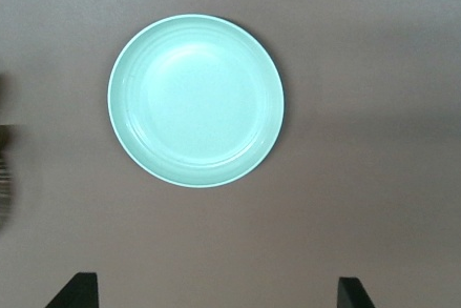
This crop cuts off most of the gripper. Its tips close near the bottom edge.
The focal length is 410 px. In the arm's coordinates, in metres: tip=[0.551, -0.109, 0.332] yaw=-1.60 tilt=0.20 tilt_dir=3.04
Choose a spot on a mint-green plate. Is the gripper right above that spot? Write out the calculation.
Mint-green plate: at (196, 103)
Going straight down, the gripper lands at: (238, 119)
Offset right in the image ~ -0.050 m
Offset up in the image ~ 0.019 m
Image right, in the arm's axes = (cos(yaw), sin(yaw)) = (cos(-1.60), sin(-1.60)) = (-0.029, -1.000)
Image up, in the arm's axes = (-sin(yaw), cos(yaw)) = (1.000, -0.029)
Move = offset right * image right + offset up * image up = -0.050 * (-0.029, -1.000) + 0.019 * (1.000, -0.029) = (0.020, 0.049) m
New position = tip + move = (0.551, -0.109) + (0.020, 0.049) = (0.571, -0.060) m
Distance to move = sqrt(0.020**2 + 0.049**2) = 0.053 m
Lined up (within 0.02 m)? 0.053 >= 0.02, so no
